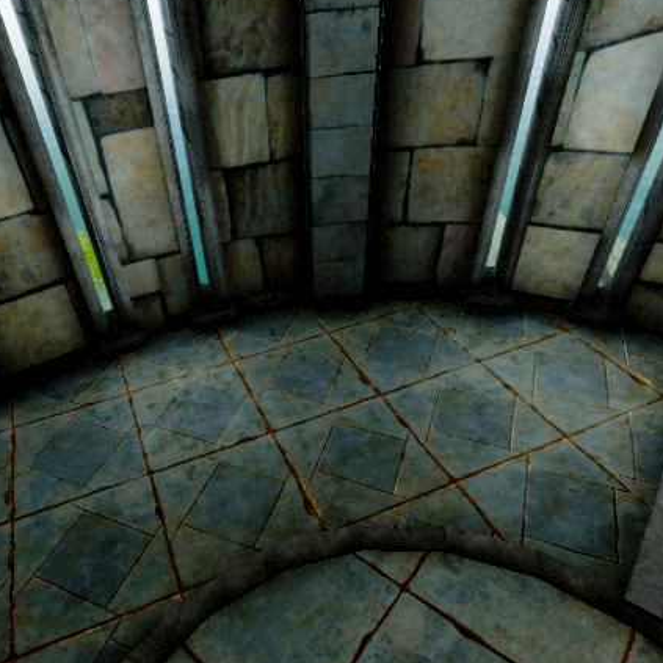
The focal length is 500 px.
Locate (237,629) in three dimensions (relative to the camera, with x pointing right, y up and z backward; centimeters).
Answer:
(-51, -162, -254)

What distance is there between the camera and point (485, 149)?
14.2ft

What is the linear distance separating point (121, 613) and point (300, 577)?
3.40 ft

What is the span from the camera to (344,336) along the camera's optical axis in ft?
15.4

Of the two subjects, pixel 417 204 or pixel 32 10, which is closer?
pixel 32 10

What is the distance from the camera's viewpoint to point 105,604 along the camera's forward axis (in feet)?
8.55

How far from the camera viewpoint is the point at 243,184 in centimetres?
428

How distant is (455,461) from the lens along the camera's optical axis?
139 inches

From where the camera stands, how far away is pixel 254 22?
145 inches

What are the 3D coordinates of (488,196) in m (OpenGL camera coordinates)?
(1.26, 1.09, -4.49)

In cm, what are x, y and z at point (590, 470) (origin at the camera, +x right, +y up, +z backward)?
(169, -95, -350)

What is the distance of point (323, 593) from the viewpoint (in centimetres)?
273

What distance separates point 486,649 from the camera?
8.33ft

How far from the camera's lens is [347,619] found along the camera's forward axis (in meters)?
2.62

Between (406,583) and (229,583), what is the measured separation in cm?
101

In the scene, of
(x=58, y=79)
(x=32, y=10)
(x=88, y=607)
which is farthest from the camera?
(x=58, y=79)

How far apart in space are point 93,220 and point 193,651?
10.4 ft

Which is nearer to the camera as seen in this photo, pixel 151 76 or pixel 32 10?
pixel 32 10

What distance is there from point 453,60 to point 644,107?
1.34 m

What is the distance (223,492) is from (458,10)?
12.1 feet

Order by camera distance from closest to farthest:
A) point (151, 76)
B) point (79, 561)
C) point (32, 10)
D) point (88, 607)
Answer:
point (88, 607)
point (79, 561)
point (32, 10)
point (151, 76)

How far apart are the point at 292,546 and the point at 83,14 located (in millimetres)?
3619

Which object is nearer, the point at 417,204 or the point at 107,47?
the point at 107,47
